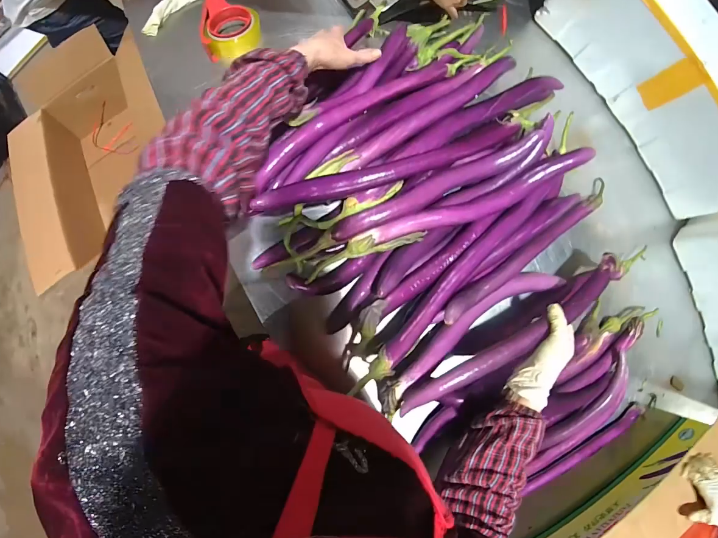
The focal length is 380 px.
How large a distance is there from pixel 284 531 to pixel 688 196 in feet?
3.42

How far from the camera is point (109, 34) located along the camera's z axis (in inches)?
30.08

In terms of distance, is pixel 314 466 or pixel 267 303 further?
pixel 267 303

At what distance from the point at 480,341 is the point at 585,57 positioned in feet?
2.31

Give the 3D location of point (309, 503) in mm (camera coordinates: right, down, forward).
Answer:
(-28, 126, 173)

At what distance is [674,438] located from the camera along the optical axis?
0.59 metres

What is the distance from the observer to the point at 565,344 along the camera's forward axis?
446 millimetres

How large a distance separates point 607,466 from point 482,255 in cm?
61.2

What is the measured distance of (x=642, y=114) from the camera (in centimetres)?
60.8

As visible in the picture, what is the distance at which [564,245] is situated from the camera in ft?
2.03

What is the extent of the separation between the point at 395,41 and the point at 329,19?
0.21m

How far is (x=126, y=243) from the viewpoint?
0.653ft

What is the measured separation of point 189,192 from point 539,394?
1.508ft

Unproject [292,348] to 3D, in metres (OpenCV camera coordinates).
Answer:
(-0.102, 0.121, 0.558)

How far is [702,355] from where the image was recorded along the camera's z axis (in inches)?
26.28

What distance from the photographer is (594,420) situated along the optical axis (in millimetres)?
563

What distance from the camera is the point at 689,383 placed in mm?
660

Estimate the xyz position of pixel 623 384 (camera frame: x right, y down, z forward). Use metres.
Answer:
(0.527, 0.213, 0.579)

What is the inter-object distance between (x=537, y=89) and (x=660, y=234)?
46.5cm
